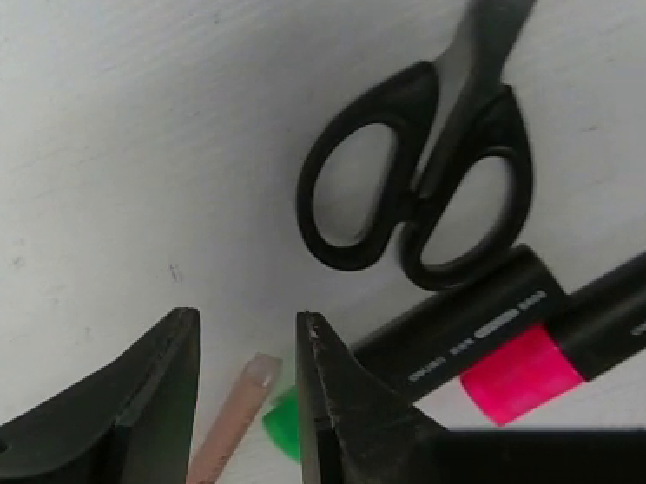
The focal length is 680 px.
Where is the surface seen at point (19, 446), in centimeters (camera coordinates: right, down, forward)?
(-3.3, 2.3, 7.2)

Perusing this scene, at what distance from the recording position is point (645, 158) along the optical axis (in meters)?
0.195

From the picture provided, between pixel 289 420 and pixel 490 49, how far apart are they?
13.1 cm

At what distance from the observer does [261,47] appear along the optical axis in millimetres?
171

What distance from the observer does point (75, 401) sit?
0.295 ft

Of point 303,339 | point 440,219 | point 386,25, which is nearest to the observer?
point 303,339

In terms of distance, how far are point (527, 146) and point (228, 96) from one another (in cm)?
7.9

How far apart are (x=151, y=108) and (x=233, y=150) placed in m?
0.024

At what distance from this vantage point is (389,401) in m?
0.094

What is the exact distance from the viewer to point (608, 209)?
0.204m

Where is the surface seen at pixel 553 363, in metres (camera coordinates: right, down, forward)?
(0.071, 0.037, 0.215)

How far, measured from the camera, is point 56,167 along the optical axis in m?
0.185

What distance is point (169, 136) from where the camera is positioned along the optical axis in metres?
0.182

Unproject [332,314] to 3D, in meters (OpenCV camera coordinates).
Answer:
(0.003, 0.023, 0.219)

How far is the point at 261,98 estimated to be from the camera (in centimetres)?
17.8

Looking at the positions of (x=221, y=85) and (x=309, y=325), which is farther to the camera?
(x=221, y=85)

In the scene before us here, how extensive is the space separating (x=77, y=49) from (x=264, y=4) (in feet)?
0.160

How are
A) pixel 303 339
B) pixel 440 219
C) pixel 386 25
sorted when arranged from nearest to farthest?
pixel 303 339 < pixel 386 25 < pixel 440 219

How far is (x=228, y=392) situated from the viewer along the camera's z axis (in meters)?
0.235

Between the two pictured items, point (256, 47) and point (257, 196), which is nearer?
point (256, 47)

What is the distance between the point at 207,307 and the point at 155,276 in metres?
0.020

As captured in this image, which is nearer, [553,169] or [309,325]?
[309,325]

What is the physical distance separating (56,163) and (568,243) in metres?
0.151
